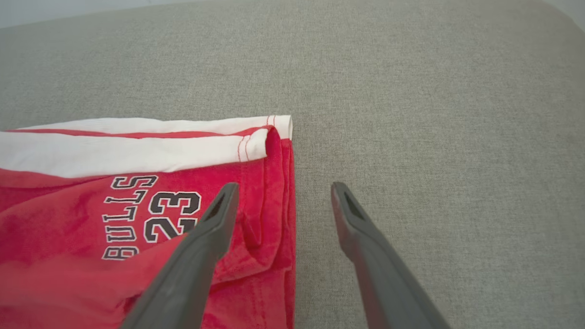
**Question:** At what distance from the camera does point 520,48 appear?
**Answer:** About 22.5 centimetres.

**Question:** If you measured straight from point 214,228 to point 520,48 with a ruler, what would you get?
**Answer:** About 32.6 centimetres.

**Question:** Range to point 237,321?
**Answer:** About 12.2 centimetres.

